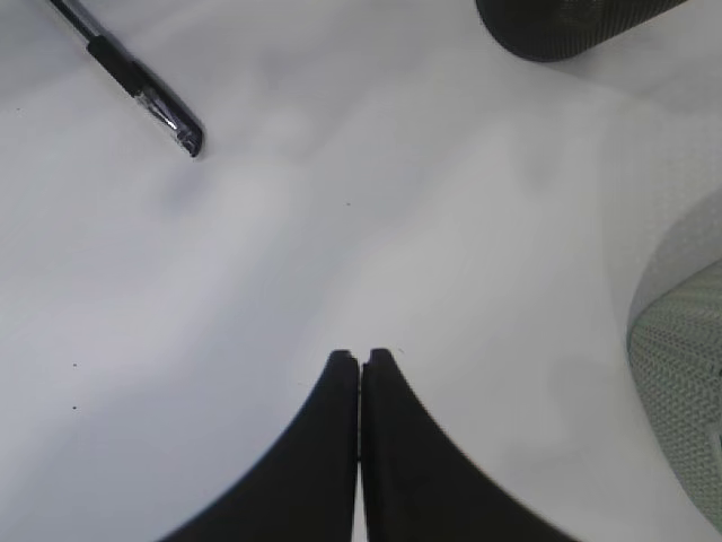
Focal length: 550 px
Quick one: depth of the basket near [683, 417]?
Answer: The camera is 26.7 centimeters from the basket near [683, 417].
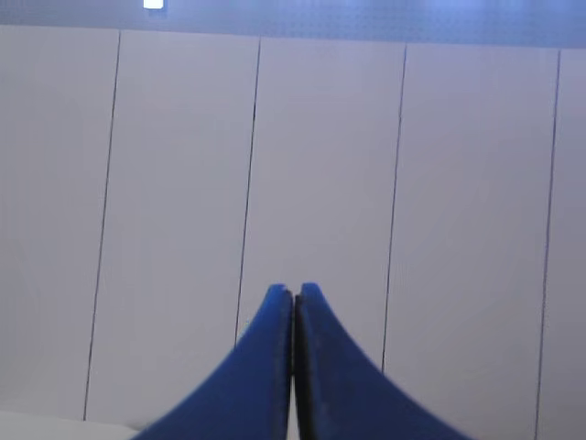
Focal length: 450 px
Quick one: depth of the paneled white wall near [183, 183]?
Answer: The camera is 114.6 centimeters from the paneled white wall near [183, 183].
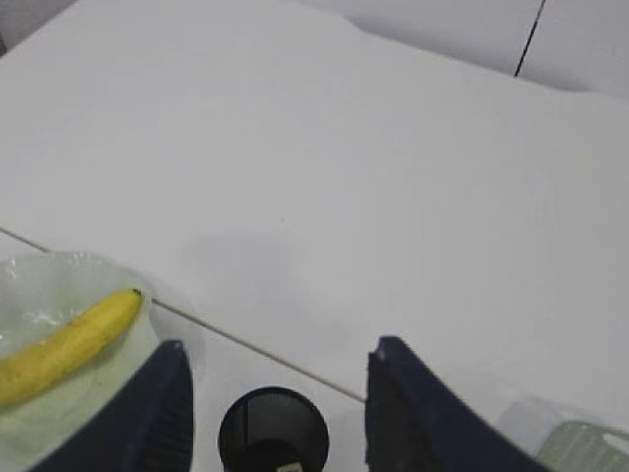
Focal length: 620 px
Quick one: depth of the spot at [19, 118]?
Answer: The camera is 83.5 centimeters from the spot at [19, 118].
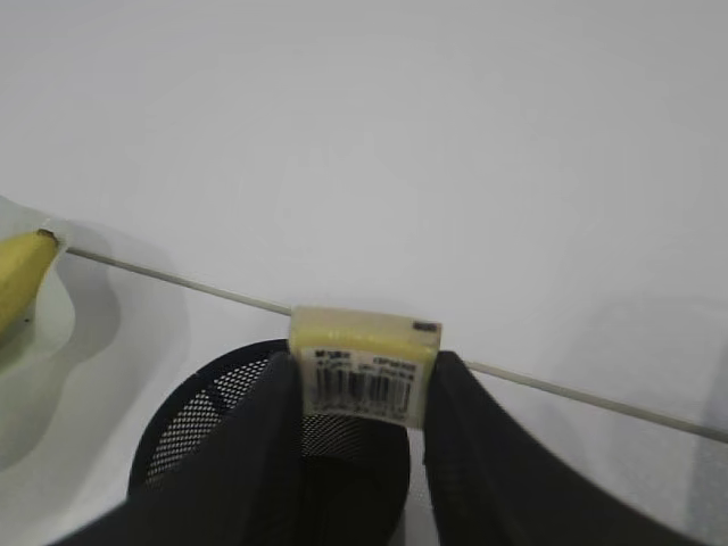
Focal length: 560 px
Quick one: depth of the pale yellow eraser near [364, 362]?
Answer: The camera is 11.3 centimeters from the pale yellow eraser near [364, 362].
